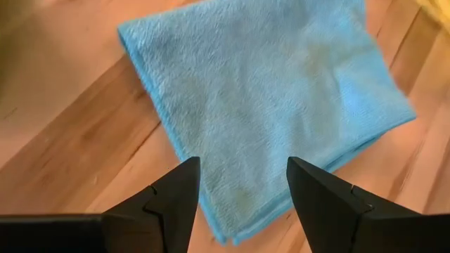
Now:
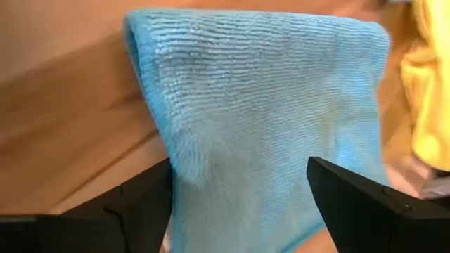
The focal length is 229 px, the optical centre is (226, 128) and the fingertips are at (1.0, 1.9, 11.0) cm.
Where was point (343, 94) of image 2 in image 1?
[327, 37]
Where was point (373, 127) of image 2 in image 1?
[374, 58]
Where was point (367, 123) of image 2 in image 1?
[366, 56]
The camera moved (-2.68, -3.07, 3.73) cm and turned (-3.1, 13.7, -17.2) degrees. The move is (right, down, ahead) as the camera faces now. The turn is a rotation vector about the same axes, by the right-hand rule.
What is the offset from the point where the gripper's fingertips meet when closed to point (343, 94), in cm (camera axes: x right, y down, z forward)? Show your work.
Match in image 1: (327, 37)
Lens distortion: small
Corrected for the turn = (327, 37) rotated by (3.1, -13.7, 17.2) degrees = (291, 55)
Shift in x = 291 - 343 = -52 px
Pixels from centre = 291 - 226 = 65 px
Depth = (focal length * move right - pixels from centre * move ahead) / shift = (229 * (-2.68) - 65 * 3.73) / (-52) = (-613.72 - 242.45) / (-52) = -856.17 / (-52) = 16.5 cm
Right of the camera = (x - centre x) * depth / focal length = (343 - 226) * 16.5 / 229 = 8.4 cm
Down from the camera = (y - centre y) * depth / focal length = (94 - 128) * 16.5 / 229 = -2.4 cm
From the fingertips = (right, down, depth) - fingertips = (8.4, -2.4, 16.5) - (1.0, 1.9, 11.0) = (7.4, -4.3, 5.5) cm
If I closed now, would that point be between the fingertips? no
